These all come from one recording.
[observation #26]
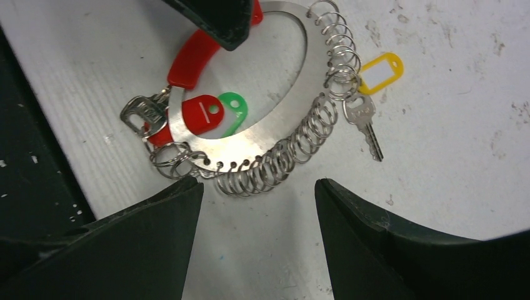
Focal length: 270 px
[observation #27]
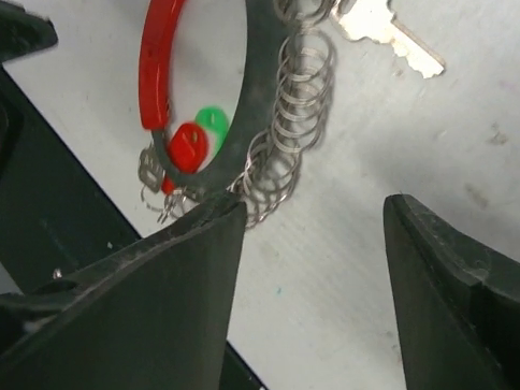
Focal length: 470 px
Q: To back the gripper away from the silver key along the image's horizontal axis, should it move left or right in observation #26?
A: left
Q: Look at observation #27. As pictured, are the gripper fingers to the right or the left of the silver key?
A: left
